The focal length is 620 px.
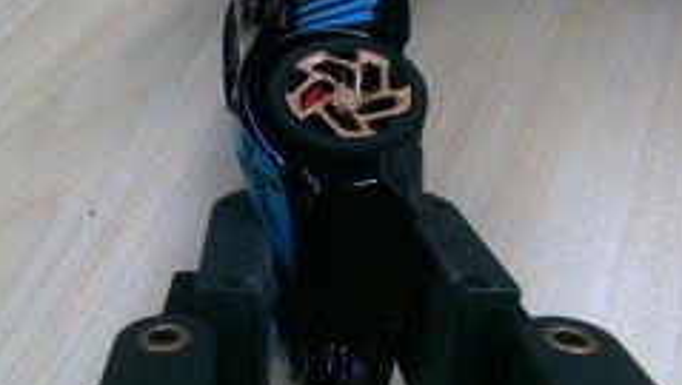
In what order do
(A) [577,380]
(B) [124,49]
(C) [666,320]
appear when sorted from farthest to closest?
(B) [124,49] > (C) [666,320] > (A) [577,380]

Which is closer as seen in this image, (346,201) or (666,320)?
(346,201)

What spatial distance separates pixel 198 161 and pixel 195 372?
0.334 ft

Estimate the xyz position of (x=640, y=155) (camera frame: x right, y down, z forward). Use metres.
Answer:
(0.073, -0.009, 0.161)

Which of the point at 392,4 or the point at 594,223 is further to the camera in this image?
the point at 594,223

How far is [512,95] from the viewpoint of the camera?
0.566 feet

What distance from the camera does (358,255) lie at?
83 mm

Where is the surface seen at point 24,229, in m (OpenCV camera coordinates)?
(-0.079, 0.009, 0.145)

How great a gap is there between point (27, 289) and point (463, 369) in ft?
0.35

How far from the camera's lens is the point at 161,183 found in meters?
0.15

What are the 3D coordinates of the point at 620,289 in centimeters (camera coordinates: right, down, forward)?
(5.9, 2.1, 14.0)

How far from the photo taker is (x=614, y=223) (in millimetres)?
149

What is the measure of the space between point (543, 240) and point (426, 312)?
75mm

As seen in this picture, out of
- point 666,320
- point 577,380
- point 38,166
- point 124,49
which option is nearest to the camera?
point 577,380

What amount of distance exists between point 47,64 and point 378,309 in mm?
143

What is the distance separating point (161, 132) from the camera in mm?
163

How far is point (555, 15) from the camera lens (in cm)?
19.1

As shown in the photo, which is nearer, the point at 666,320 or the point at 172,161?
the point at 666,320

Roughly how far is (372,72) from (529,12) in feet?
0.43

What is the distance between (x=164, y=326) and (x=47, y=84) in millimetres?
133

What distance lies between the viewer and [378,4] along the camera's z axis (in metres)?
0.08

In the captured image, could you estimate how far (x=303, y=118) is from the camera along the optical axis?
74 millimetres

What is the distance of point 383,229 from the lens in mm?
82
